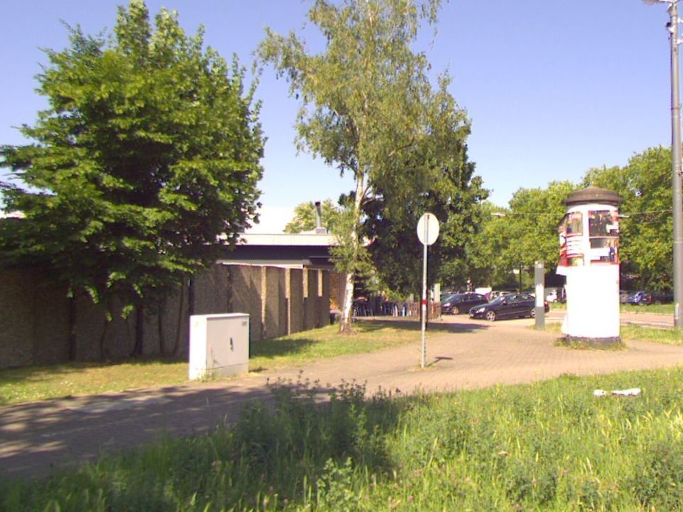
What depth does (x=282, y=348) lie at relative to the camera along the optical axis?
1812 cm

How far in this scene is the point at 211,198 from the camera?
14.1 meters

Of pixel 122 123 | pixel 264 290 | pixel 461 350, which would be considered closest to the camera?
pixel 122 123

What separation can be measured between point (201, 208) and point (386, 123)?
8.96m

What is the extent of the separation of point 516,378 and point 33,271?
10125 mm

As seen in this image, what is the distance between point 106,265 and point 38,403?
211 inches

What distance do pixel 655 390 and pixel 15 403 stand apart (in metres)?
8.15

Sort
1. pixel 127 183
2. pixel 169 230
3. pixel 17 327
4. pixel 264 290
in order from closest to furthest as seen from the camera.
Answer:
1. pixel 127 183
2. pixel 17 327
3. pixel 169 230
4. pixel 264 290

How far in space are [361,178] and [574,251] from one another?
780cm

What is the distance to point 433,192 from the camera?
27.5 metres

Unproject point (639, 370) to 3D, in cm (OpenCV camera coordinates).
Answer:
(505, 187, 1163)

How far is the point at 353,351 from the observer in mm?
16877

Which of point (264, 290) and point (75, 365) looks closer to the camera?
point (75, 365)

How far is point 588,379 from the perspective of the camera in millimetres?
10202

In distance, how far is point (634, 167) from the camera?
76921 millimetres

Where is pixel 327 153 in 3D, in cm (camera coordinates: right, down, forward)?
(-42, -323, 2347)

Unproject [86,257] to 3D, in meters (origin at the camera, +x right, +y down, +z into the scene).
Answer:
(-4.59, 0.03, 13.28)

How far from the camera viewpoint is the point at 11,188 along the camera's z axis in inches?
477

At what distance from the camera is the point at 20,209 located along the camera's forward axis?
1247cm

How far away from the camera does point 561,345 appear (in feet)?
61.6

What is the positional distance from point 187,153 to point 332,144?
9314 mm

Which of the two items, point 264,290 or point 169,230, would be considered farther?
point 264,290

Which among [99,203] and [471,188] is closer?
[99,203]
